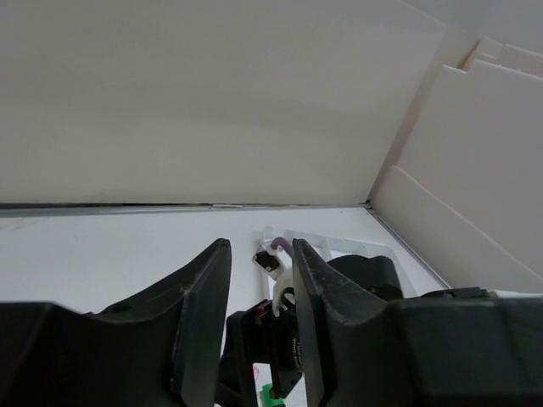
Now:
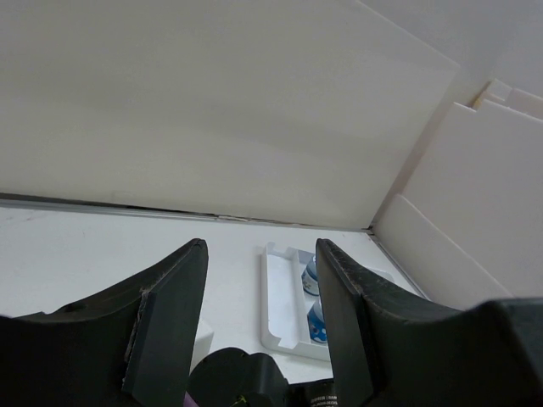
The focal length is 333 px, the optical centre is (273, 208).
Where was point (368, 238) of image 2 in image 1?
[366, 213]
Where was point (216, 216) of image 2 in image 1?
[211, 205]
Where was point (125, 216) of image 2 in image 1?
[118, 215]
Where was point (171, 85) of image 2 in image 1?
[148, 75]
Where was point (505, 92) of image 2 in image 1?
[495, 50]
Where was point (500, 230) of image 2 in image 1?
[498, 193]
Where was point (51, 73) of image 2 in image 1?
[20, 74]
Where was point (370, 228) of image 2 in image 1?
[367, 202]
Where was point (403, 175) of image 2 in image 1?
[397, 145]
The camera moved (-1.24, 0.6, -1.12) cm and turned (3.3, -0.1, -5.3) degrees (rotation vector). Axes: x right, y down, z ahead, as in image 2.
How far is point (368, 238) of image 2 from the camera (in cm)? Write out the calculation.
In image 1: (366, 213)
Lens distortion: small
With the camera's turn undone = (366, 213) rotated by (-3.3, 0.1, 5.3) degrees = (365, 241)
Shift in x = 365 - 368 = -3 px, too small to triangulate
Depth ≈ 106.0 cm
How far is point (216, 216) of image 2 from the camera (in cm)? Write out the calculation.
In image 1: (211, 205)
Lens distortion: small
With the camera's turn undone = (211, 205) rotated by (-3.3, 0.1, 5.3) degrees = (211, 218)
Shift in x = 211 - 216 = -5 px, too small to triangulate
Depth ≈ 85.0 cm
